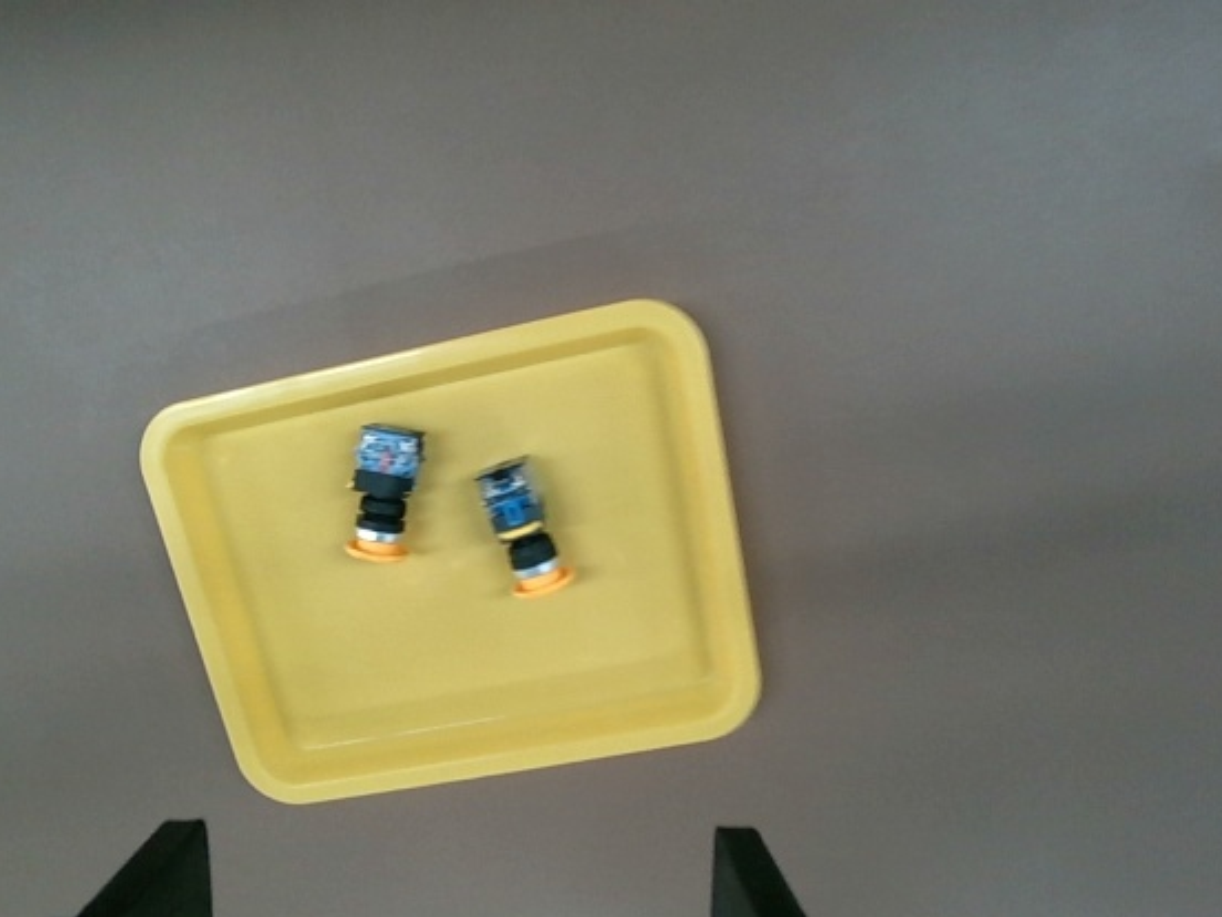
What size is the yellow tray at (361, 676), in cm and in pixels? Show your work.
Actual size ≈ 33.3 cm
Edges: (192, 615), (732, 507)
Size in pixels = √((732 - 192)² + (615 - 507)²) = 551 px
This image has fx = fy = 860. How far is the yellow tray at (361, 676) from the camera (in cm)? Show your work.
Distance = focal length × actual size / size in pixels = 860 × 33.3 / 551 = 52.0 cm
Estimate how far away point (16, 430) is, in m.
0.537
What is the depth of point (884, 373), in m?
0.488
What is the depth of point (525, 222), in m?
0.483
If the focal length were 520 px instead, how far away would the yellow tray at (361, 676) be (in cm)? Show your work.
Distance = focal length × actual size / size in pixels = 520 × 33.3 / 551 = 31.4 cm
